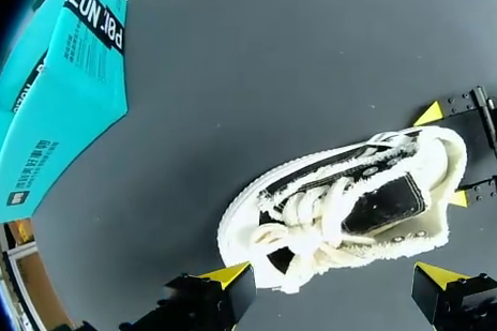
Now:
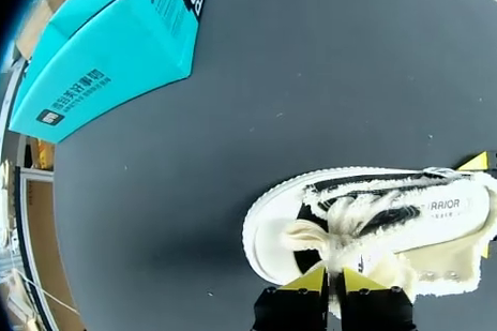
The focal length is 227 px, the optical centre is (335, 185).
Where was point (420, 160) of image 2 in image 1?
[368, 127]
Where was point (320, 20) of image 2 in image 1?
[239, 16]
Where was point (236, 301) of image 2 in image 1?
hidden
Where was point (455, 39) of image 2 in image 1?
out of view
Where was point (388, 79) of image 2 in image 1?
[319, 57]
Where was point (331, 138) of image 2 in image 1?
[274, 133]
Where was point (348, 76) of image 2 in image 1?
[278, 65]
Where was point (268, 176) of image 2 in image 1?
[225, 189]
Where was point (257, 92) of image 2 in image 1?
[193, 108]
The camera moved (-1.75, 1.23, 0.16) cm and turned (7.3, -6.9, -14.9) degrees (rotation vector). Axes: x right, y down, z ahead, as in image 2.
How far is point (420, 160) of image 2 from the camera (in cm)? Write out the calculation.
Match in image 1: (368, 127)
Lens distortion: too large to triangulate
Estimated depth ≈ 23.0 cm
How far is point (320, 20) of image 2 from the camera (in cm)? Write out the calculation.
Match in image 1: (239, 16)
Lens distortion: too large to triangulate
Estimated depth ≈ 22.4 cm
